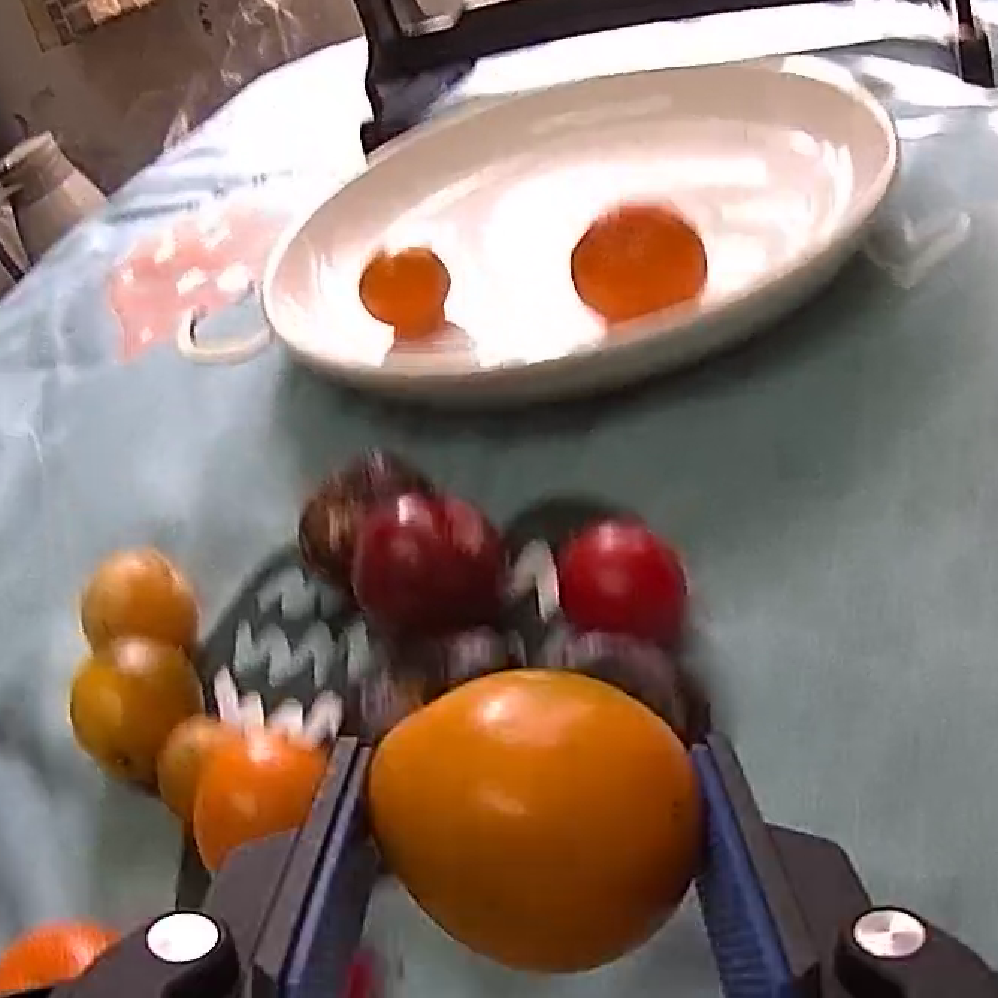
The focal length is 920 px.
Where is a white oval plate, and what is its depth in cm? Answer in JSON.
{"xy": [779, 157], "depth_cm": 36.1}
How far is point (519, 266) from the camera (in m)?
0.36
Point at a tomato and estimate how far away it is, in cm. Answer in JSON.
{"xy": [531, 806], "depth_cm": 9.8}
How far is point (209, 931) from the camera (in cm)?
7.3
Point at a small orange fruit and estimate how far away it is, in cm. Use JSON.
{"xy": [638, 259], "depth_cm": 28.0}
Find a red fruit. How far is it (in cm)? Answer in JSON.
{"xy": [622, 575], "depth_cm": 21.0}
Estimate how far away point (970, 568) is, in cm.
20.2
